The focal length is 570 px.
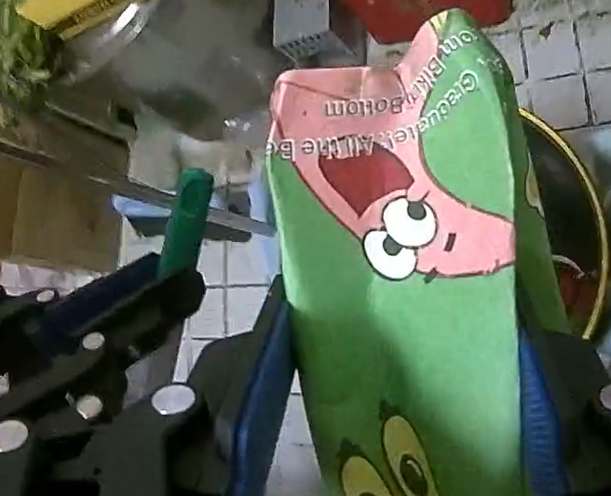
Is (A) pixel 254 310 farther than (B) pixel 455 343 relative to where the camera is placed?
Yes

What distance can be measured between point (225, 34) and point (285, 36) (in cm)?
10.4

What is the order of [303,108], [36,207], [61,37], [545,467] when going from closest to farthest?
[545,467]
[303,108]
[61,37]
[36,207]

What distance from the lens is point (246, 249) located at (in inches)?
42.63

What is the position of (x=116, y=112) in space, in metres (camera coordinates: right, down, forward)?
(-0.441, -0.295, 1.243)

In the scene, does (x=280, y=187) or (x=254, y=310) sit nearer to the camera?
(x=280, y=187)

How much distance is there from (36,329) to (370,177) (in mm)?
135

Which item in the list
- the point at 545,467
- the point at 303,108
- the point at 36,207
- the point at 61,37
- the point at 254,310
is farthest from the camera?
the point at 36,207

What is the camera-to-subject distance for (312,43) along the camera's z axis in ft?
3.072

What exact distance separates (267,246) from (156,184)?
37.8cm

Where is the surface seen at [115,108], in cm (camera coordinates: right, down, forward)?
(-44.3, -30.1, 123.4)

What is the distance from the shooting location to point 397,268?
11.0 centimetres

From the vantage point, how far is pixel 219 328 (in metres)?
1.097

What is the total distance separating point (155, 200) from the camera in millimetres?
728

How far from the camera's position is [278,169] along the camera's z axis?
0.117 m

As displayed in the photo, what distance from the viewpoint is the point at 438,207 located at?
0.109m

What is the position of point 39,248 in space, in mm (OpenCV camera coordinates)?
(-592, 20, 1177)

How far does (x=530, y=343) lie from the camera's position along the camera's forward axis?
0.095m

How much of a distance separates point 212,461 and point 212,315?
3.429 ft

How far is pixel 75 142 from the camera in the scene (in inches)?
46.36

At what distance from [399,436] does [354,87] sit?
0.242ft

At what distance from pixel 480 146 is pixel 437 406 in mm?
51

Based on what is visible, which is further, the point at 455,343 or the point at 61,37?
the point at 61,37
